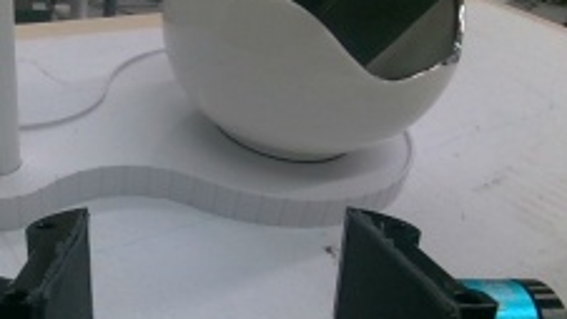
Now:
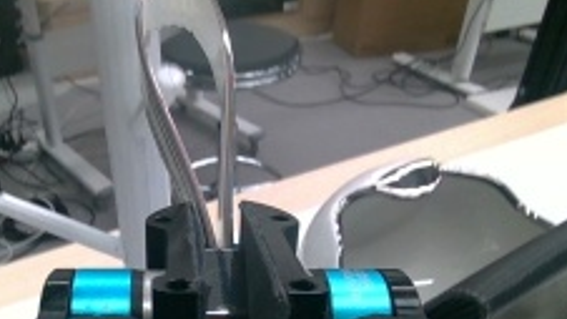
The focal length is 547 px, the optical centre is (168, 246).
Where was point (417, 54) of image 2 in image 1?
hidden
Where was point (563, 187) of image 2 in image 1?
hidden
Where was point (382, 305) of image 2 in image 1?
on the gripper
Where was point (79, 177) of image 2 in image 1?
out of view
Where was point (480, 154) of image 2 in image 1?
hidden
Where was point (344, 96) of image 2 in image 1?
hidden
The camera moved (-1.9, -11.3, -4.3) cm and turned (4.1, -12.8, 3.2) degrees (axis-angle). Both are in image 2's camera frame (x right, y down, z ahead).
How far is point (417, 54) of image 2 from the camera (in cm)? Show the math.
In image 1: hidden, so can't triangulate
Depth ≈ 256.1 cm
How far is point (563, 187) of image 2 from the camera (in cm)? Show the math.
In image 1: hidden, so can't triangulate
Depth ≈ 46.7 cm
